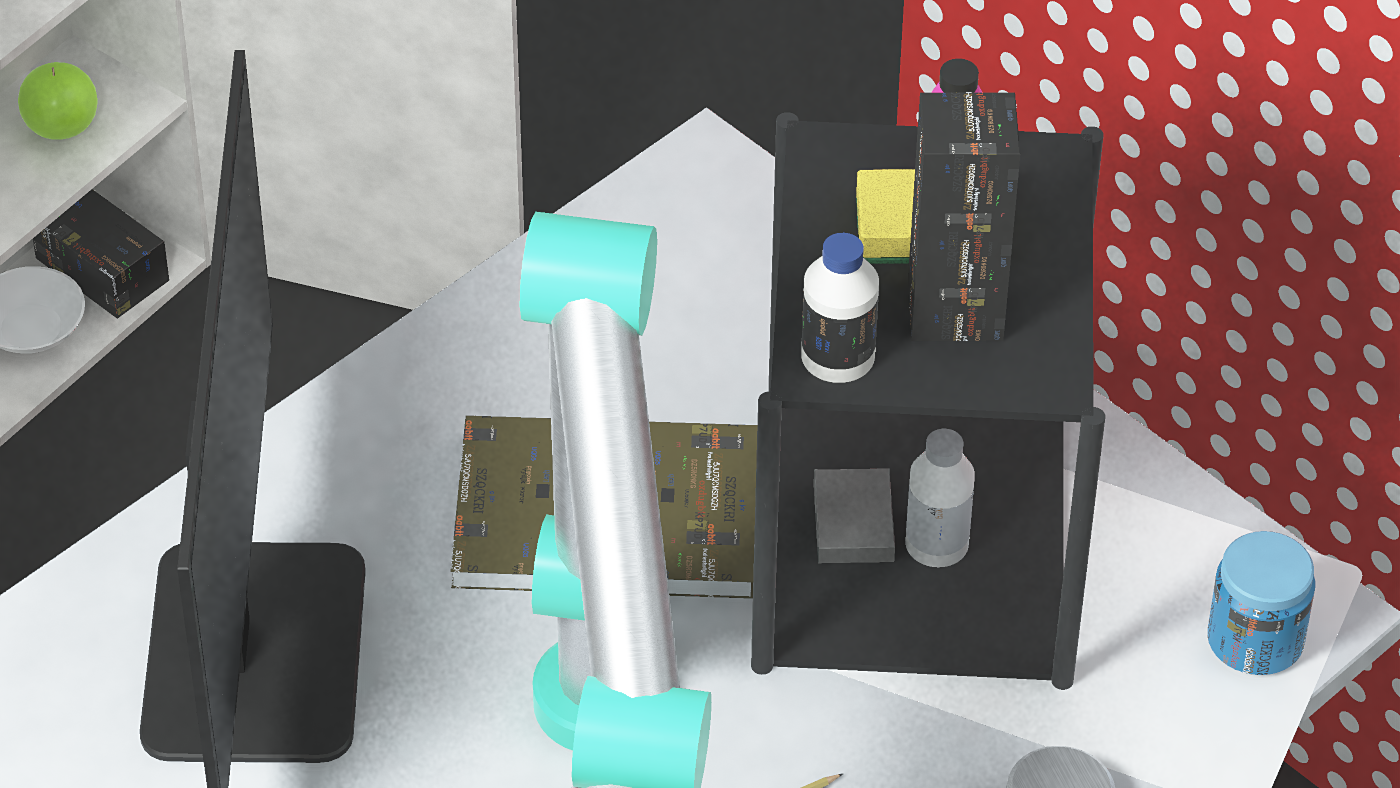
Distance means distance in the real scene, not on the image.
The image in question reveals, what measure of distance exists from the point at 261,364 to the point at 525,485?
0.253 m

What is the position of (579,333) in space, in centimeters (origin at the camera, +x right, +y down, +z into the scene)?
(-8.5, -4.3, 298.5)

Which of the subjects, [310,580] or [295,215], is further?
[295,215]

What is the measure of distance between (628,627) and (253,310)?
22.50 inches

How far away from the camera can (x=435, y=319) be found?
12.092 feet

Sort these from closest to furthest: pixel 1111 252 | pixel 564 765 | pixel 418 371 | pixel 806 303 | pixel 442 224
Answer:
pixel 806 303 → pixel 564 765 → pixel 418 371 → pixel 1111 252 → pixel 442 224

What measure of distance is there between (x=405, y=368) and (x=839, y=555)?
0.428 m

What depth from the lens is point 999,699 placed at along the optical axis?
3.419 meters

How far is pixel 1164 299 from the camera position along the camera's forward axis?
13.070 ft

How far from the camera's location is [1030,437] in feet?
11.781

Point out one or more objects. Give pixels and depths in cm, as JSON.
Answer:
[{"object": "monitor", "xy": [233, 585], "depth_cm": 323.6}, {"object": "box", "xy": [963, 215], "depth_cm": 312.8}]

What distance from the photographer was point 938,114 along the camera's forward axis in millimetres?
3106

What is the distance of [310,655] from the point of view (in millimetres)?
3431

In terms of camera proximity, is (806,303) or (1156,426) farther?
(1156,426)

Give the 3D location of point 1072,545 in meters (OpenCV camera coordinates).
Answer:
(0.288, 0.117, 3.290)

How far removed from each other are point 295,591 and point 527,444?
23.8 cm

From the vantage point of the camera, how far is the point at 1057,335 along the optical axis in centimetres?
323.8

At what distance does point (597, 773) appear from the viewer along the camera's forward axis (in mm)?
2927
